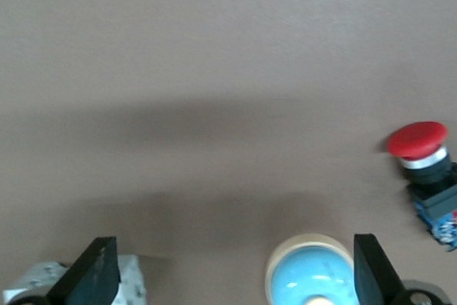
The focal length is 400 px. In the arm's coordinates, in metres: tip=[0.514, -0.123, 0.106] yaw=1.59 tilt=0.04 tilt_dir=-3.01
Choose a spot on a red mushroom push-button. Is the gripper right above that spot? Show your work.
Red mushroom push-button: pixel (430, 178)
Where the gripper would land: (245, 169)
Offset right in the picture ~ 0.117 m
Offset up in the picture ~ 0.000 m
Picture right, in the arm's axes = (cos(yaw), sin(yaw)) = (cos(1.59), sin(1.59)) = (-0.019, 1.000)
Picture up, in the arm's axes = (-sin(yaw), cos(yaw)) = (-1.000, -0.019)
Move = offset right * picture right + offset up * picture up = 0.117 * (-0.019, 1.000) + 0.000 * (-1.000, -0.019) = (-0.002, 0.117) m
New position = tip + move = (0.514, -0.123) + (-0.002, 0.117) = (0.512, -0.006) m
Length of the move = sqrt((-0.002)**2 + 0.117**2) = 0.117 m
Lined up (within 0.02 m)? 0.117 >= 0.02, so no
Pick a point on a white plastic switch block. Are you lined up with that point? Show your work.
White plastic switch block: pixel (126, 303)
Where the gripper would land: (245, 169)
Offset right in the picture ~ -0.076 m
Offset up in the picture ~ -0.078 m
Picture right, in the arm's axes = (cos(yaw), sin(yaw)) = (cos(1.59), sin(1.59)) = (-0.019, 1.000)
Picture up, in the arm's axes = (-sin(yaw), cos(yaw)) = (-1.000, -0.019)
Move = offset right * picture right + offset up * picture up = -0.076 * (-0.019, 1.000) + (-0.078) * (-1.000, -0.019) = (0.079, -0.075) m
New position = tip + move = (0.514, -0.123) + (0.079, -0.075) = (0.593, -0.198) m
Length of the move = sqrt(0.079**2 + (-0.075)**2) = 0.109 m
Lined up (within 0.02 m)? 0.109 >= 0.02, so no
